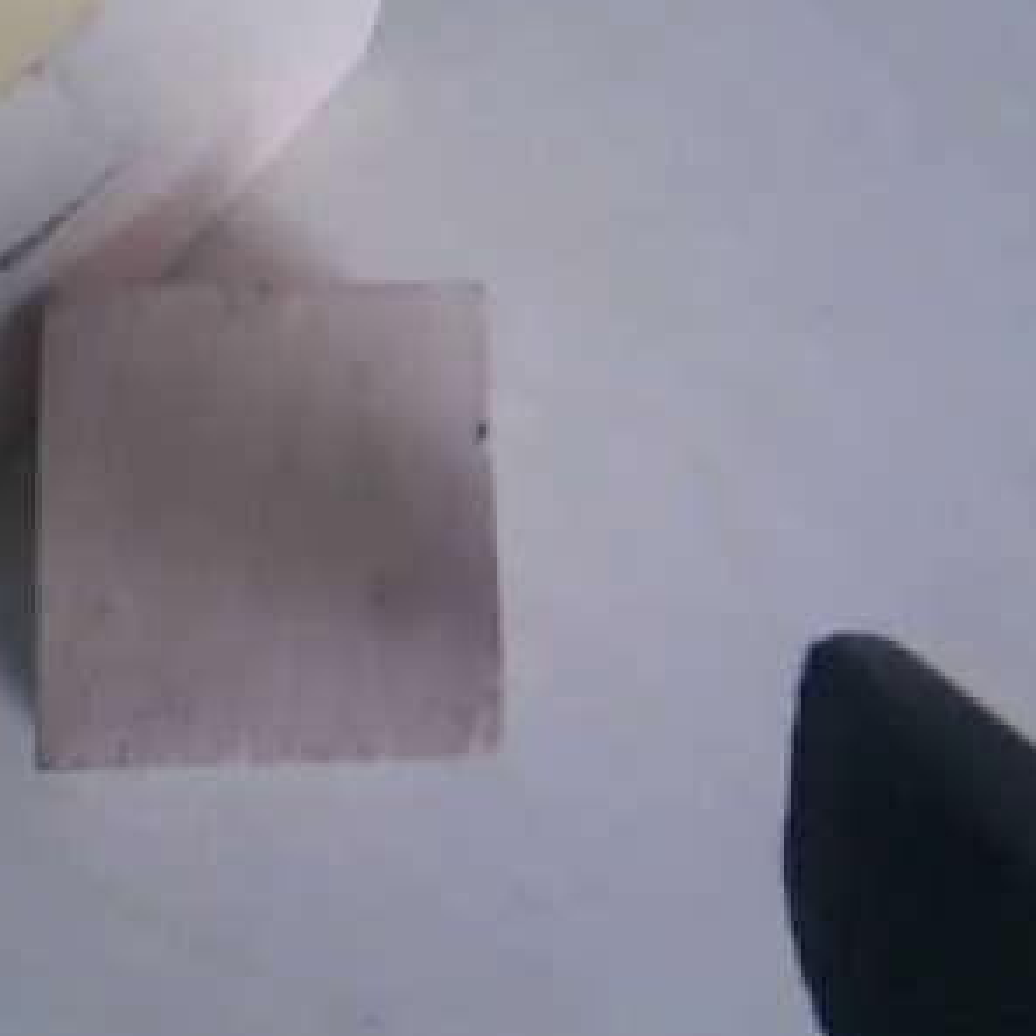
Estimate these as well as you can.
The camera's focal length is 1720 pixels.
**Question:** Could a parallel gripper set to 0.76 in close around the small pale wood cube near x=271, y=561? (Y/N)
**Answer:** N

